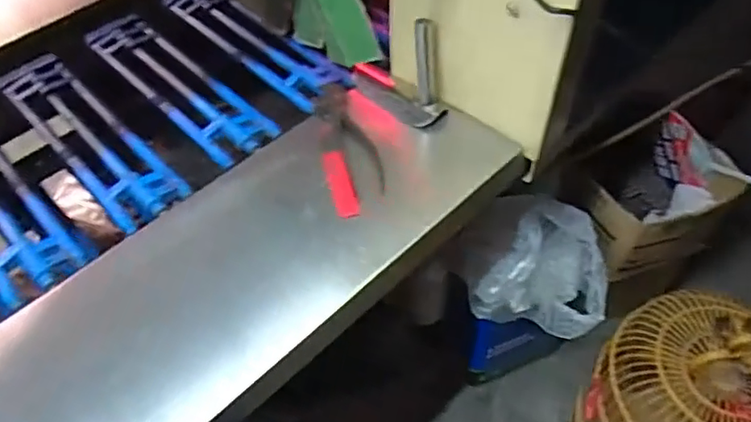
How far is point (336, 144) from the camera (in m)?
0.710
